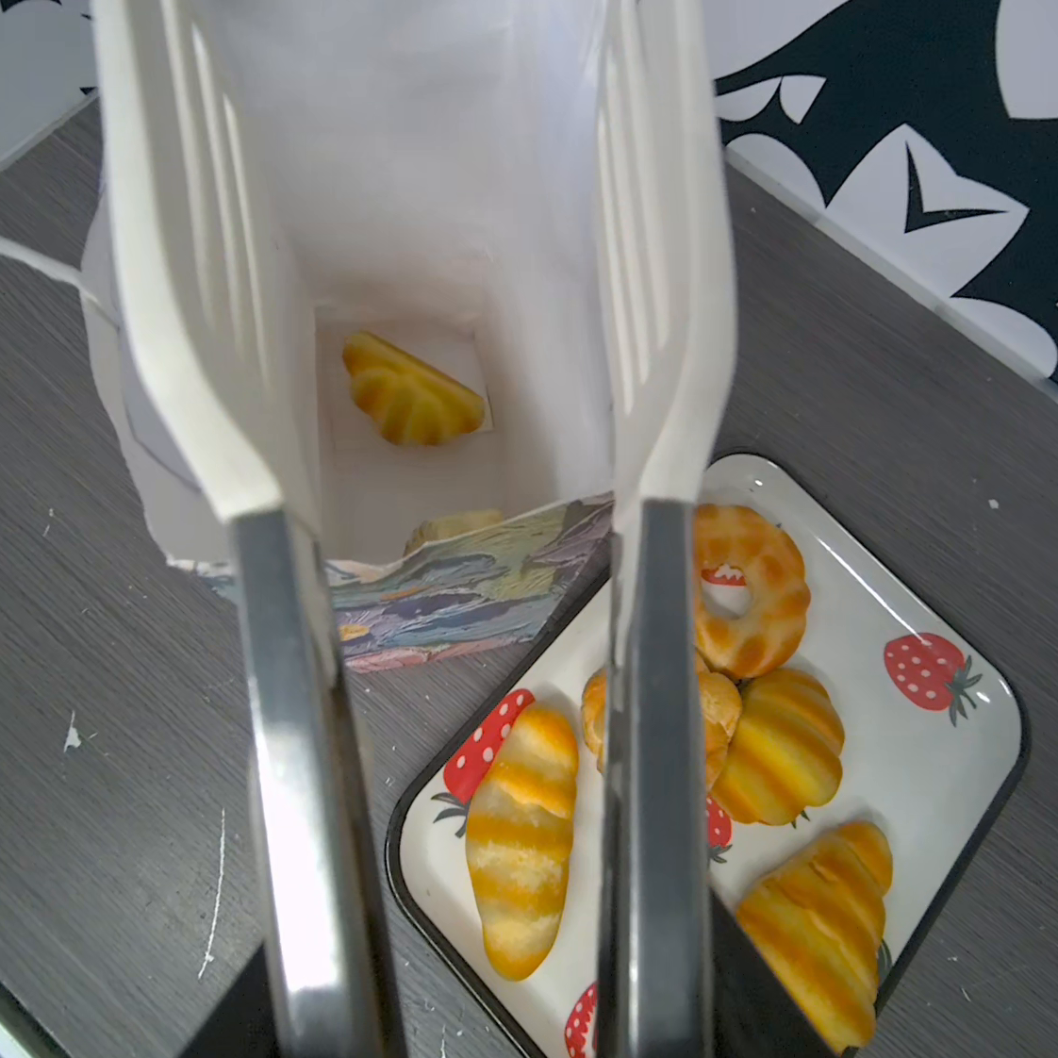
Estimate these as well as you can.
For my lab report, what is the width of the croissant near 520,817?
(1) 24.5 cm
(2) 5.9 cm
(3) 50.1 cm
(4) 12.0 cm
(2) 5.9 cm

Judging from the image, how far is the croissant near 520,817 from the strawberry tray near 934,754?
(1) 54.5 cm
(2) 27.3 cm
(2) 27.3 cm

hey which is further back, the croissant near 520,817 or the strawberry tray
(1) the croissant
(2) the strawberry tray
(2) the strawberry tray

